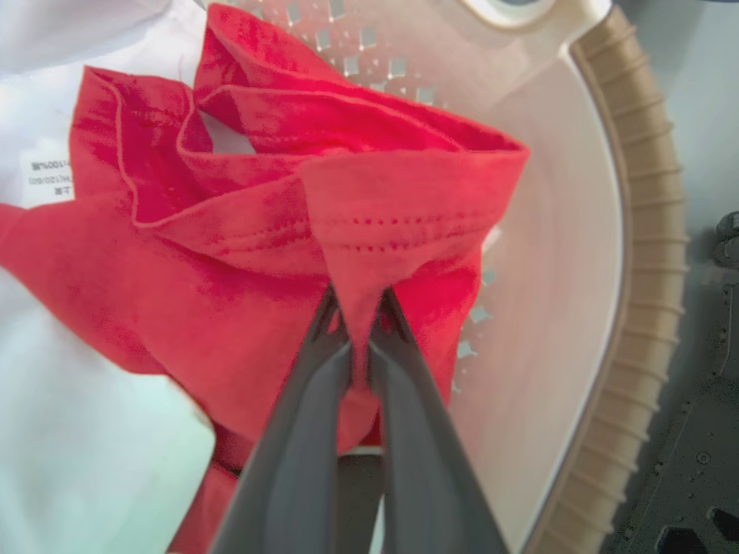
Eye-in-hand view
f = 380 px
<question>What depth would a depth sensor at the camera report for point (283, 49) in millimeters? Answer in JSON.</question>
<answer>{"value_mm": 126}</answer>
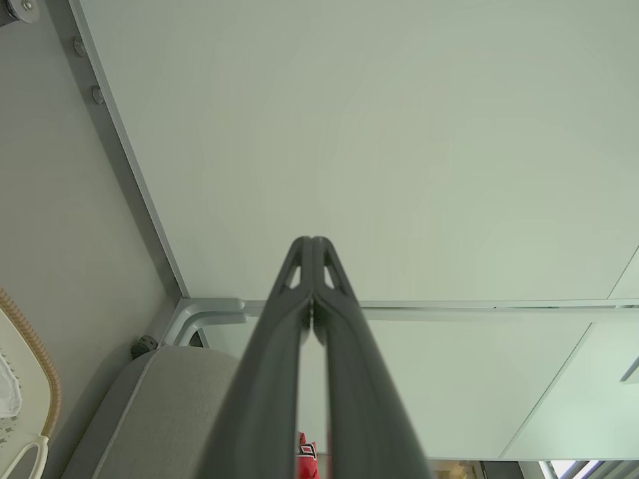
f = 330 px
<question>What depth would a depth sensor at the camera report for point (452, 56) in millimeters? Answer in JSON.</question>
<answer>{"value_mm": 535}</answer>
